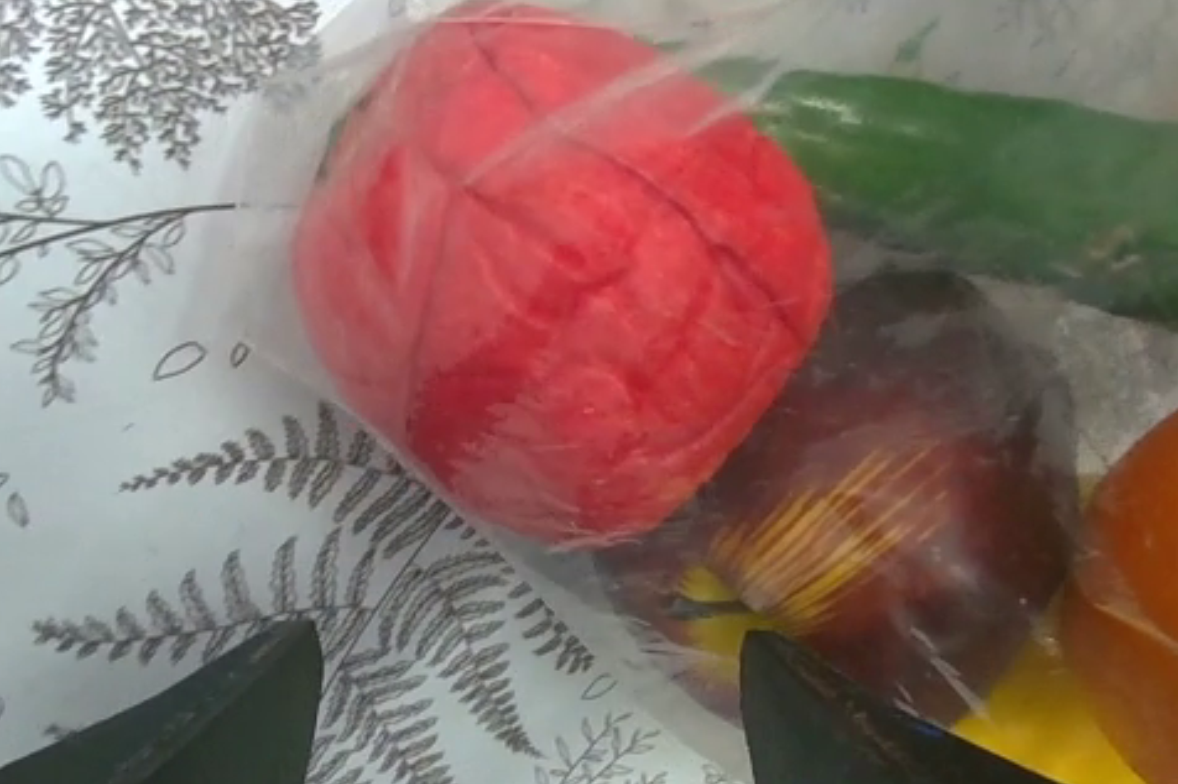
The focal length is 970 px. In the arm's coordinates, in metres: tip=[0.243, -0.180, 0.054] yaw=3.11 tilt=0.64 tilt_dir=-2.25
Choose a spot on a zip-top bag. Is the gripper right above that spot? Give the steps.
Zip-top bag: pixel (929, 28)
Spot straight below the gripper: (443, 556)
Error right in the image ≈ 0.098 m
Error up in the image ≈ 0.093 m
Image right, in the arm's axes = (cos(yaw), sin(yaw)) = (cos(3.11), sin(3.11)) = (-1.000, 0.032)
Image up, in the arm's axes = (-sin(yaw), cos(yaw)) = (-0.032, -1.000)
Move = error right * image right + error up * image up = 0.098 * (-1.000, 0.032) + 0.093 * (-0.032, -1.000) = (-0.101, -0.090) m
Goal = tip + move = (0.243, -0.180) + (-0.101, -0.090) = (0.142, -0.270) m
Distance to move = sqrt((-0.101)^2 + (-0.090)^2) = 0.135 m
Lined up (within 0.02 m)? 0.135 >= 0.02, so no
